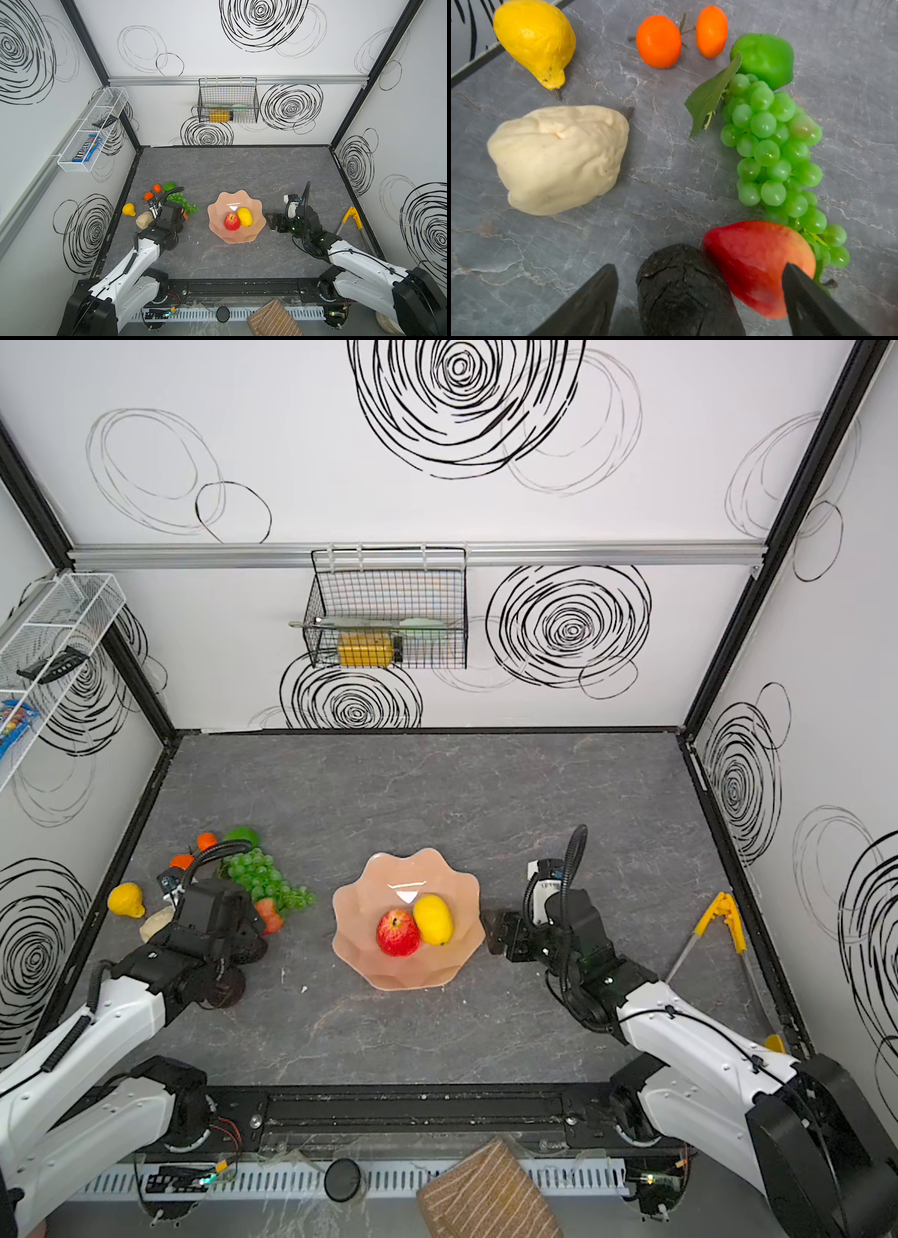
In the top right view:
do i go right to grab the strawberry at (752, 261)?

Yes.

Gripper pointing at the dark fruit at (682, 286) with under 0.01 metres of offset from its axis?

No.

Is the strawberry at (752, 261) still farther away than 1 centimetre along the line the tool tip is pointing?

Yes.

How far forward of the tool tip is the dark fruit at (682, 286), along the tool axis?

0.012 metres.

